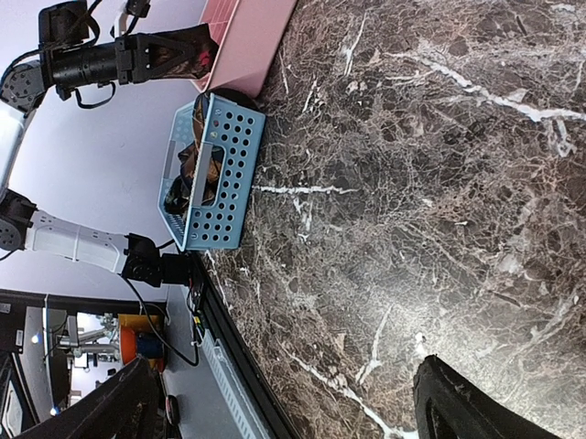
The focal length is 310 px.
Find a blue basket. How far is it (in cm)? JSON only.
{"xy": [234, 127], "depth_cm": 38.7}
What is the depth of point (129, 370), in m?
0.08
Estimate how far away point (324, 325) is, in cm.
26.4
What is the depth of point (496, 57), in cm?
14.6
